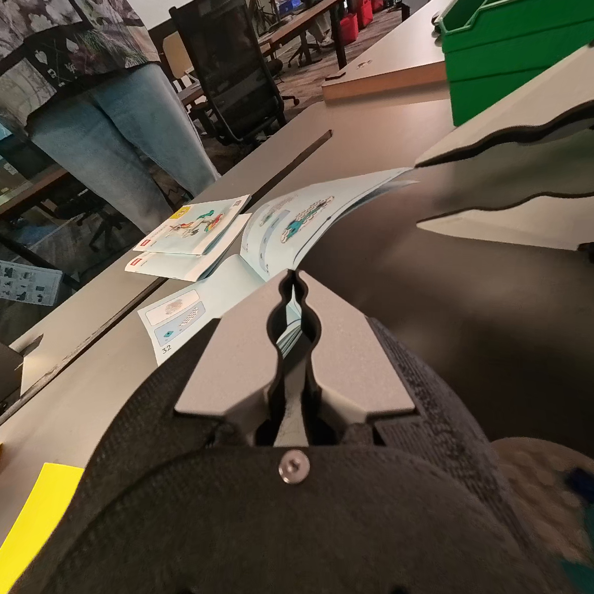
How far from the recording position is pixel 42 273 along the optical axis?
166.2cm

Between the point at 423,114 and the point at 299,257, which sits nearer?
the point at 299,257

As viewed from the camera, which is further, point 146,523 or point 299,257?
point 299,257

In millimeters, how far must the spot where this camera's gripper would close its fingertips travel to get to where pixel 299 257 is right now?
15

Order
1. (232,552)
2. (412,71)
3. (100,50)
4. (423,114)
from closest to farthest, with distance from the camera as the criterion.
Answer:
1. (232,552)
2. (423,114)
3. (412,71)
4. (100,50)

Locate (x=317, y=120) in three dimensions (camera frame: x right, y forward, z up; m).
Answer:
(0.039, 0.477, 0.337)

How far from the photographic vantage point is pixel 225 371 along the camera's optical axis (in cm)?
7.5

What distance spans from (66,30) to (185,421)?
88.7 centimetres

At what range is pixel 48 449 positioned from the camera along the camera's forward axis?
0.724ft

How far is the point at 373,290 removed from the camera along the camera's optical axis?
0.639ft

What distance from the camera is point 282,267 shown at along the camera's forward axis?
151 millimetres

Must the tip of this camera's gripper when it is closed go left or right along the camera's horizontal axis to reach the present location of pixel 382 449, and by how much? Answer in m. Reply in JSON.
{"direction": "right", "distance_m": 0.019}

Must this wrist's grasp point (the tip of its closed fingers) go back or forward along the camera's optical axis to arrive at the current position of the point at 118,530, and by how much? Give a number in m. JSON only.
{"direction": "back", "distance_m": 0.110}

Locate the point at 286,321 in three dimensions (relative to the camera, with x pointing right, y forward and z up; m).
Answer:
(-0.005, 0.107, -0.011)

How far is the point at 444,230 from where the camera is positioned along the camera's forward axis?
0.440 feet

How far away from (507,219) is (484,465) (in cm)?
10.7

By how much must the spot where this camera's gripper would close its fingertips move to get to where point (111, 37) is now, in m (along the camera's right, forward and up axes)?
(-0.439, 0.437, 0.598)

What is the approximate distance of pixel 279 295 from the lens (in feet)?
0.358

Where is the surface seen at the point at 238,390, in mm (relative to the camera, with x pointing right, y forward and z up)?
(-16, 69, -26)

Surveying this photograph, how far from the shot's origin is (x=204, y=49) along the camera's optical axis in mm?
1408

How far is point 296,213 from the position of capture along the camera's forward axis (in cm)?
18.3

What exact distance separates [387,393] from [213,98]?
205.3 centimetres

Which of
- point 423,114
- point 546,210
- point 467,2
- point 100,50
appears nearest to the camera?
point 546,210

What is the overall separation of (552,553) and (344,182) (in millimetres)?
210

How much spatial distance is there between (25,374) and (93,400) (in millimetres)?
164

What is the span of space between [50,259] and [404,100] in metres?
4.002

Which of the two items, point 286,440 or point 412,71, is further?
point 412,71
